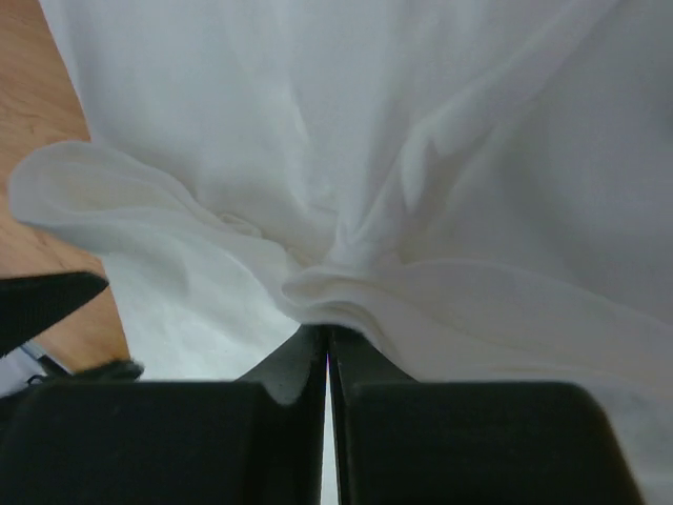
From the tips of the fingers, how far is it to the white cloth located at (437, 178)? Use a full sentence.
The gap from the gripper tips to the white cloth located at (437, 178) is around 0.068 metres.
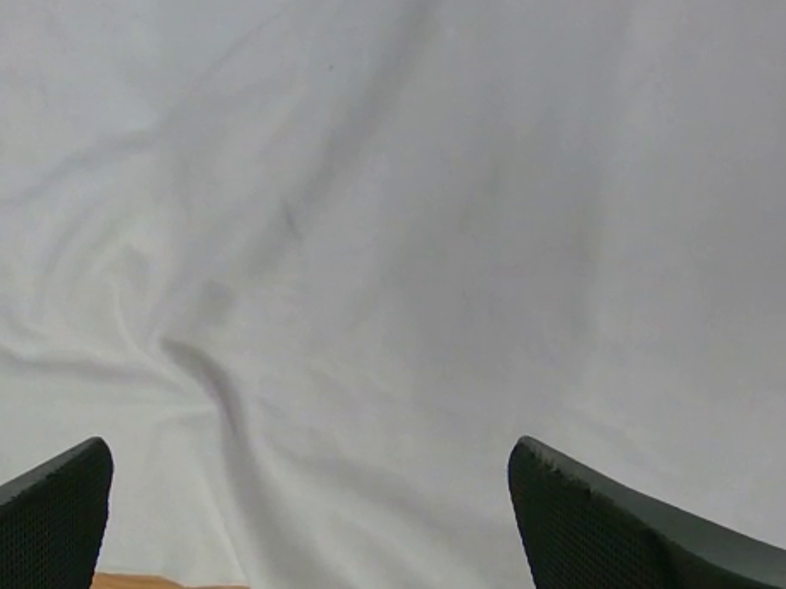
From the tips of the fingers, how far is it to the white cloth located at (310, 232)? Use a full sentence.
The gap from the gripper tips to the white cloth located at (310, 232) is around 0.125 metres.
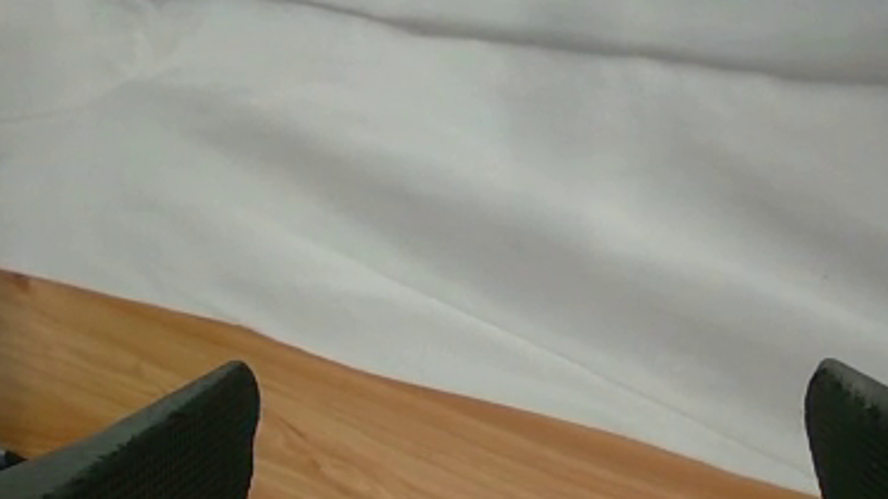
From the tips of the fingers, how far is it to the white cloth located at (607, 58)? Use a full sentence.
The gap from the gripper tips to the white cloth located at (607, 58) is around 0.122 metres.
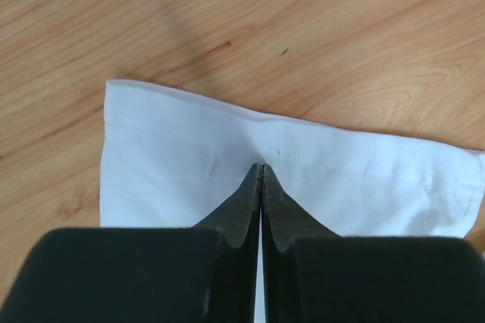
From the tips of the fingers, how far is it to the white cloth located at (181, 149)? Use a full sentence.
The gap from the gripper tips to the white cloth located at (181, 149) is around 0.039 metres.
